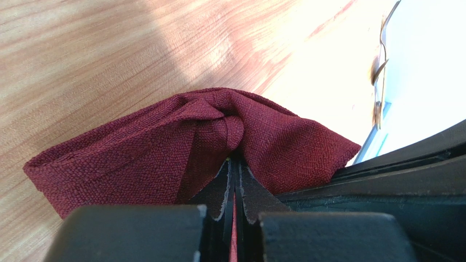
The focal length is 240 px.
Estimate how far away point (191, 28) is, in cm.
11.9
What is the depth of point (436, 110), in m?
0.48
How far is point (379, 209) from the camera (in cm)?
8.2
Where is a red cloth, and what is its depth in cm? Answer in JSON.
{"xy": [144, 160], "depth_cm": 9.6}
